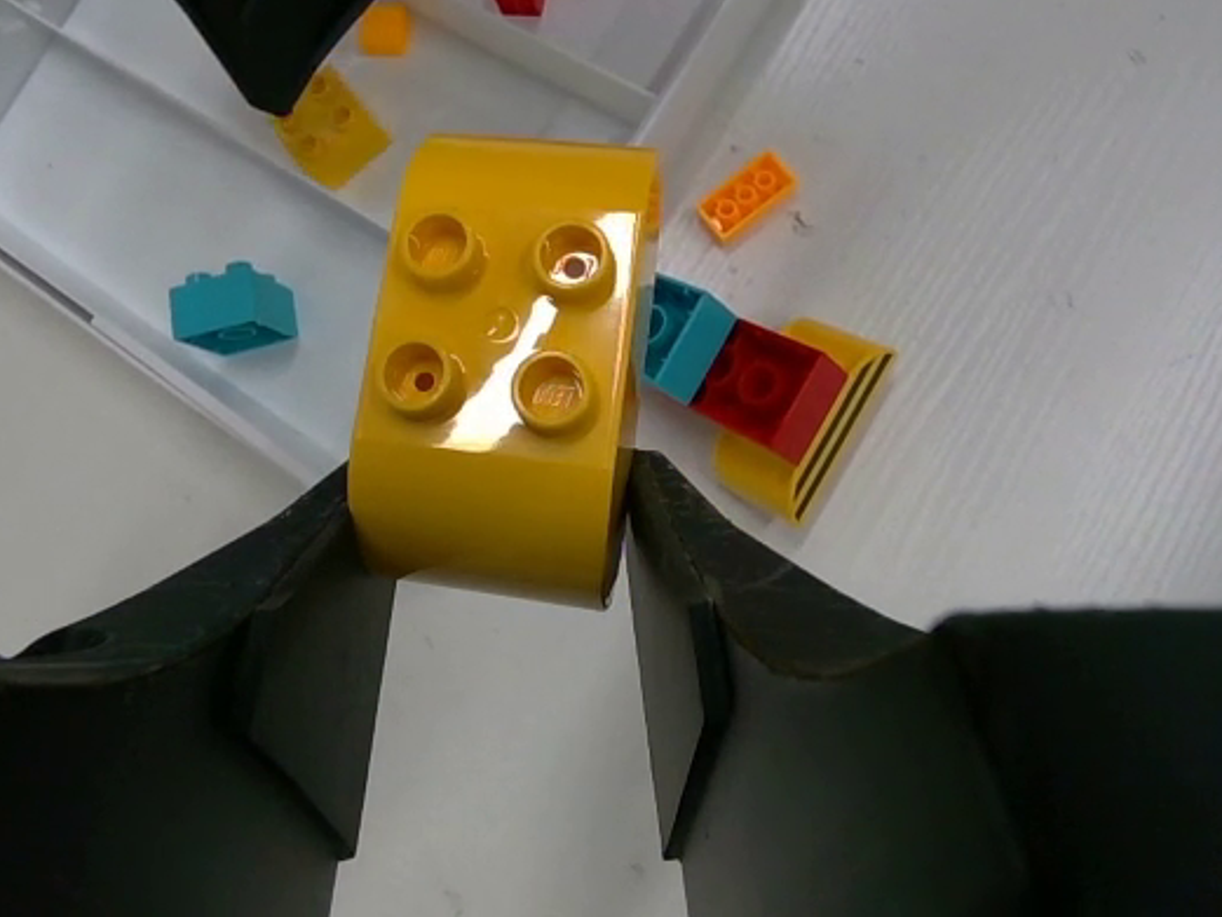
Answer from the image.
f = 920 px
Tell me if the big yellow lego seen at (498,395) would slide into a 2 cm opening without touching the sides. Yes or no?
No
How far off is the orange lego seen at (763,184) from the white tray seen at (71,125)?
28.1 cm
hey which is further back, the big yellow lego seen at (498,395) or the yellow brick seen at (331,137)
The yellow brick
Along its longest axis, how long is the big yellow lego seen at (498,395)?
5.8 cm
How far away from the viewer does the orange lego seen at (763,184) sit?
31.3 cm
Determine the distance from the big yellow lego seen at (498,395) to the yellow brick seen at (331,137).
24.6 cm
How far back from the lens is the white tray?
37.8 cm
